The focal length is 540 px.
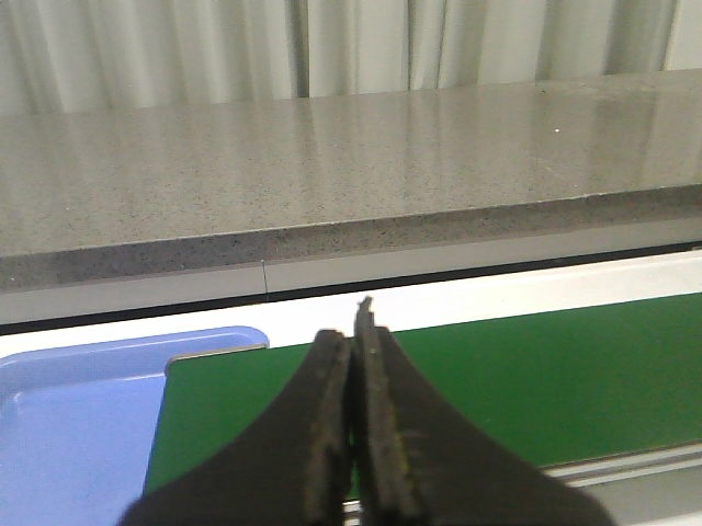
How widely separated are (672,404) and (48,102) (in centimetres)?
118.3

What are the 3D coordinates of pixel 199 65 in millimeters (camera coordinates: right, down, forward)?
(-315, -358, 1115)

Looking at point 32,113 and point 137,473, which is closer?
point 137,473

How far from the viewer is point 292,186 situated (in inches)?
27.26

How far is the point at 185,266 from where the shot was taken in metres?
0.59

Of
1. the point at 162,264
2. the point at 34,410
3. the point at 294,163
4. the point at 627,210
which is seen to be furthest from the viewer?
the point at 294,163

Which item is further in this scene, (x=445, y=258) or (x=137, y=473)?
(x=445, y=258)

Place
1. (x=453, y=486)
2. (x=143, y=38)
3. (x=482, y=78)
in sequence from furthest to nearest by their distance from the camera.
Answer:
(x=482, y=78), (x=143, y=38), (x=453, y=486)

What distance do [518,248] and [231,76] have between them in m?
0.75

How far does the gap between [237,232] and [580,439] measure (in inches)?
14.94

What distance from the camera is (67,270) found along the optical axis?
566 mm

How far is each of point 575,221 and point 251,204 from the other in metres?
0.38

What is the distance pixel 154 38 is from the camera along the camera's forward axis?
108.1 cm

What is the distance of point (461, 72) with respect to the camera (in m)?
1.21

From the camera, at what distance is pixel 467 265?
64.8 centimetres

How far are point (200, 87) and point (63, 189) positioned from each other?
497mm

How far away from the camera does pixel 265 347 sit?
44.2 cm

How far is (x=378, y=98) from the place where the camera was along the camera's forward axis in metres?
1.13

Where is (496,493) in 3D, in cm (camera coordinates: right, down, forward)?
(1.6, 2.9, 6.2)

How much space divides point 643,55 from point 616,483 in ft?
3.90

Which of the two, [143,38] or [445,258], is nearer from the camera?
[445,258]

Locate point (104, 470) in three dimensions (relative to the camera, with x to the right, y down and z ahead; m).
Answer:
(-0.191, 0.180, 0.420)

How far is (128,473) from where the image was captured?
0.42m
